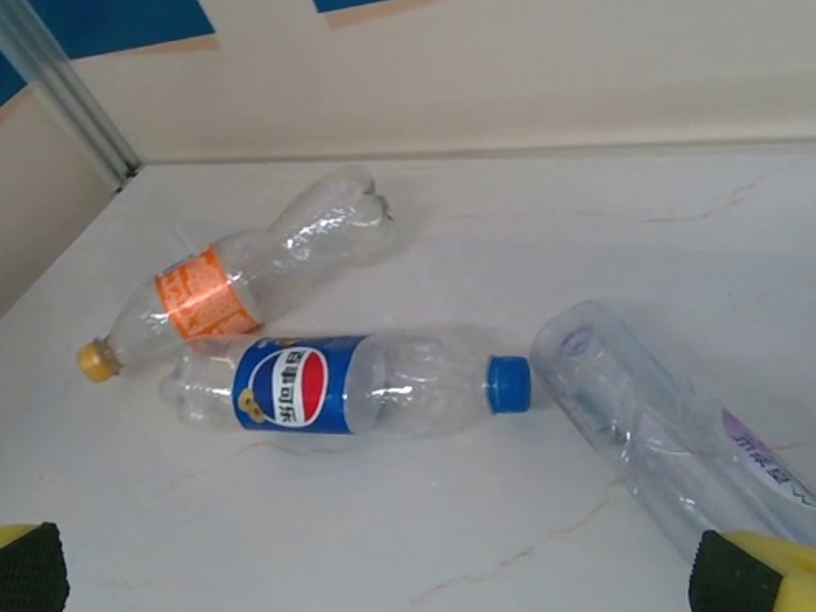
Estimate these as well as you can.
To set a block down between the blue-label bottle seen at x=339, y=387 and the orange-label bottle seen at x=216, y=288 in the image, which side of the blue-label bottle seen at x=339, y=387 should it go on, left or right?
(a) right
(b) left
(b) left
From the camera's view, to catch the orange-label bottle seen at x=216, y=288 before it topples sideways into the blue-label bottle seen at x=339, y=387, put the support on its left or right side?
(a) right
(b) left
(a) right
